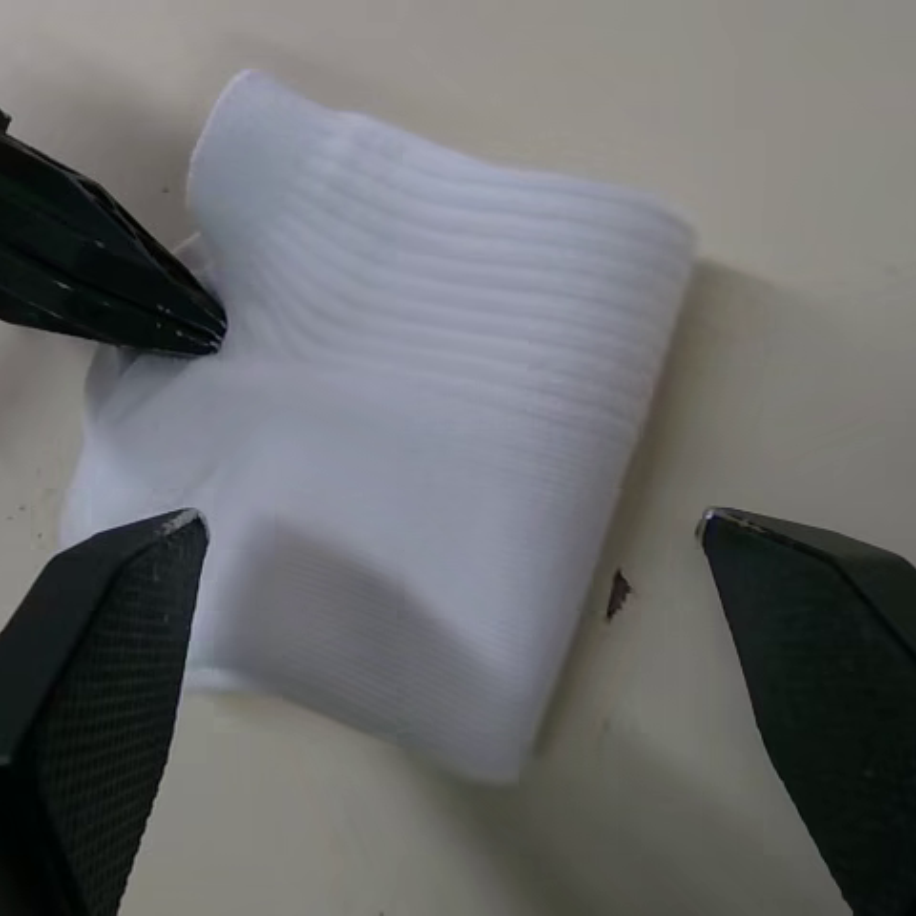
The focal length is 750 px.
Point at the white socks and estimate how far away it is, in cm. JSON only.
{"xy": [416, 516], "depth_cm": 10.9}
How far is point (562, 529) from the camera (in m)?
0.102
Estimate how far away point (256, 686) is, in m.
0.116
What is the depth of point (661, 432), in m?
0.107
